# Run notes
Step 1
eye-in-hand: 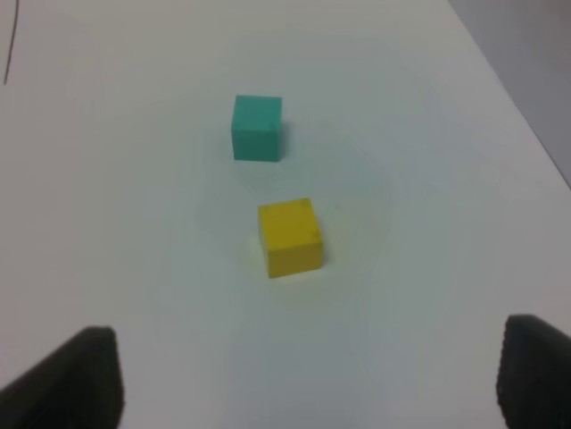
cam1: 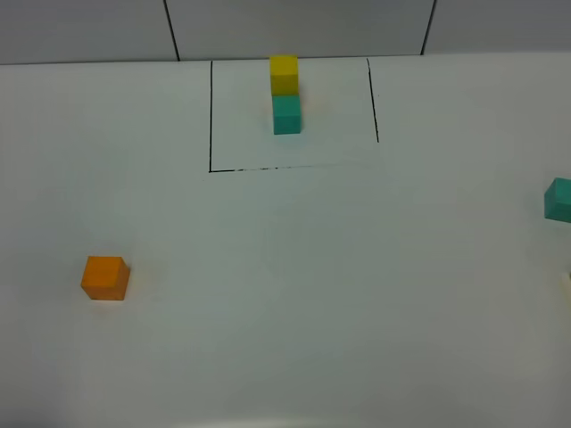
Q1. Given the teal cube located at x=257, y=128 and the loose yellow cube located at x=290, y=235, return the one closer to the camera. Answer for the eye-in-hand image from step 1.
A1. The loose yellow cube is closer.

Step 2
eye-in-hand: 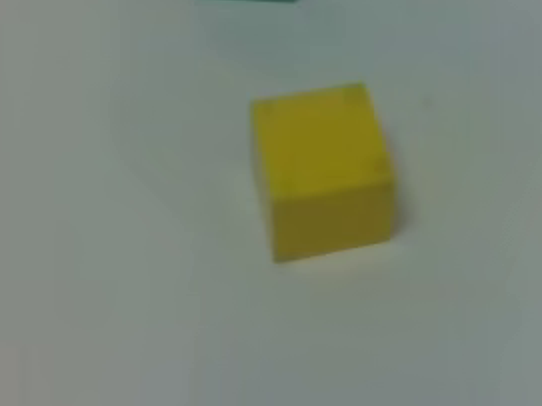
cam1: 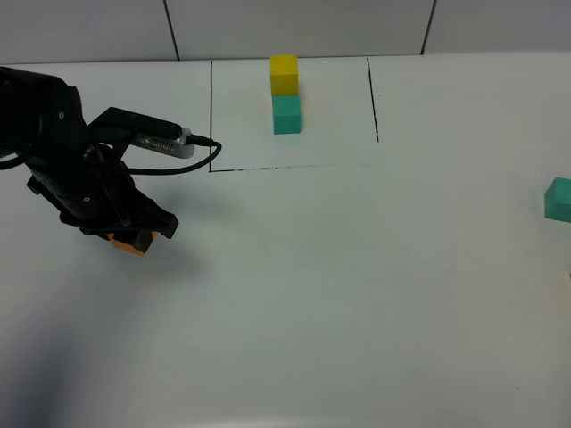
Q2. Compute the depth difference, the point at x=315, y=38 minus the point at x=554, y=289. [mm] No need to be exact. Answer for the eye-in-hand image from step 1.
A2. Roughly 206 mm farther from the camera.

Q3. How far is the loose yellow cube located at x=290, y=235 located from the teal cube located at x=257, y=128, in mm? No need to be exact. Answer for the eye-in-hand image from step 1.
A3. approx 120 mm

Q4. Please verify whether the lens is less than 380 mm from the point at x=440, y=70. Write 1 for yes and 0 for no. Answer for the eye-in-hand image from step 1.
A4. 0

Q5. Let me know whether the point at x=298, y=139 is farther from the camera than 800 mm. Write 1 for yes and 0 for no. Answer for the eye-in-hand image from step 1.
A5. 0

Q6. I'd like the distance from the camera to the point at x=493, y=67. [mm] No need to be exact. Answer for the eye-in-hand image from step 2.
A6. 472 mm, roughly.

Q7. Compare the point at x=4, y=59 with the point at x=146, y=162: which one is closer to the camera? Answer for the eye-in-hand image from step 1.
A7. It looks like the point at x=146, y=162 is nearer.

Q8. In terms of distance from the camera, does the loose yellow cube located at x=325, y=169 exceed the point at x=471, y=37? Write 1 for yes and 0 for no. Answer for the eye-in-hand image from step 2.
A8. 0

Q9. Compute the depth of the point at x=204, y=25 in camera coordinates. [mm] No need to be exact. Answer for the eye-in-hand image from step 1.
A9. The point at x=204, y=25 sits about 630 mm away.

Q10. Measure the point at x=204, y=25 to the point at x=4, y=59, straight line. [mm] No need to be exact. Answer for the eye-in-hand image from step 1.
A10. About 217 mm, straight-line.

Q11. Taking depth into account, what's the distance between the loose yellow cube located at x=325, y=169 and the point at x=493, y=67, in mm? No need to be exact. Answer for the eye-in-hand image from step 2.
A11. Approximately 111 mm.

